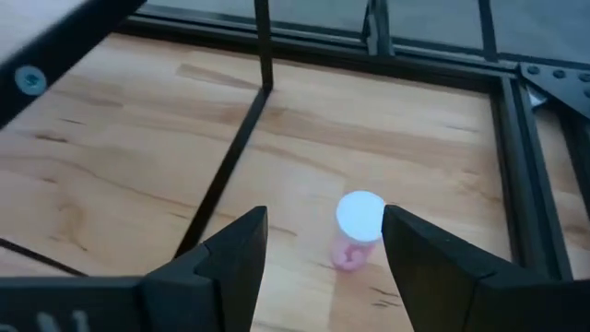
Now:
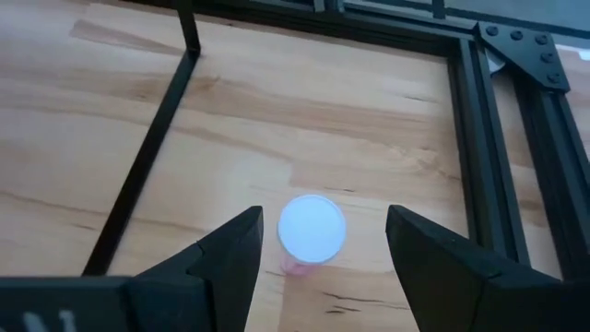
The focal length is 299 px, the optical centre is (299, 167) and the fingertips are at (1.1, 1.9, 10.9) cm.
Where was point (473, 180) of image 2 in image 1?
[514, 201]
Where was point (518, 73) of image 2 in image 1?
[561, 107]
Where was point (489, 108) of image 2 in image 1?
[530, 137]
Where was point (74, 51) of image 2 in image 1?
[177, 86]
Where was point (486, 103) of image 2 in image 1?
[527, 133]
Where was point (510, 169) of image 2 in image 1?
[552, 193]
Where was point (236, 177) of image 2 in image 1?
[298, 187]
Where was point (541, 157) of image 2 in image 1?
[587, 184]
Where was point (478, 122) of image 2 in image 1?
[520, 150]
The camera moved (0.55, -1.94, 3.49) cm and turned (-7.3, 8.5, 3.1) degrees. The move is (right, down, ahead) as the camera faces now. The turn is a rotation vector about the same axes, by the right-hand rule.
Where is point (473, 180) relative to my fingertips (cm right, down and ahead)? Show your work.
In image 1: (514, 201)
Lens distortion: small
With the camera's turn undone = (514, 201) rotated by (7.3, -8.5, -3.1) degrees = (453, 152)
Disparity in y = 152 - 180 = -28 px
Pixels from centre = 152 - 167 = -15 px
Depth = (focal length · move down - pixels from centre · move ahead) / disparity = (299 · (-1.94) - (-15) · 3.49) / (-28) = (-580.06 - (-52.35)) / (-28) = -527.71 / (-28) = 18.8 cm
Right of the camera = (x - centre x) · depth / focal length = (473 - 299) · 18.8 / 299 = 10.9 cm
Down from the camera = (y - centre y) · depth / focal length = (180 - 167) · 18.8 / 299 = 0.8 cm
From the fingertips = (right, down, depth) - fingertips = (10.9, 0.8, 18.8) - (1.1, 1.9, 10.9) = (9.8, -1.1, 7.9) cm
Between the fingers? no
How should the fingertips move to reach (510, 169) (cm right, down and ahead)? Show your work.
In image 1: (552, 193)
Lens distortion: small
With the camera's turn undone = (552, 193) rotated by (7.3, -8.5, -3.1) degrees = (484, 143)
Disparity in x = 484 - 510 = -26 px
Pixels from centre = 484 - 299 = 185 px
Depth = (focal length · move right - pixels from centre · move ahead) / disparity = (299 · 0.55 - 185 · 3.49) / (-26) = (164.45 - 645.65) / (-26) = -481.2 / (-26) = 18.5 cm
Right of the camera = (x - centre x) · depth / focal length = (510 - 299) · 18.5 / 299 = 13.1 cm
Down from the camera = (y - centre y) · depth / focal length = (169 - 167) · 18.5 / 299 = 0.1 cm
From the fingertips = (right, down, depth) - fingertips = (13.1, 0.1, 18.5) - (1.1, 1.9, 10.9) = (12.0, -1.8, 7.6) cm
Between the fingers? no
